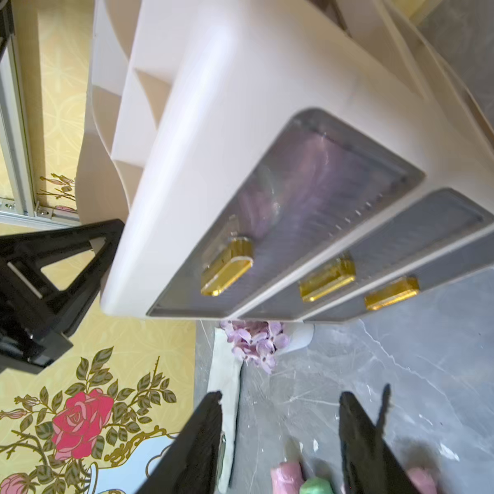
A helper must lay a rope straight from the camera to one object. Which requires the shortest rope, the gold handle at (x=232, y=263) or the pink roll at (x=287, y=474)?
the gold handle
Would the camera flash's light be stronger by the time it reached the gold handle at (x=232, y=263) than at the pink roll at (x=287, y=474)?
yes
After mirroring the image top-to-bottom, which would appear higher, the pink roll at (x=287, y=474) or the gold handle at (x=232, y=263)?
the pink roll
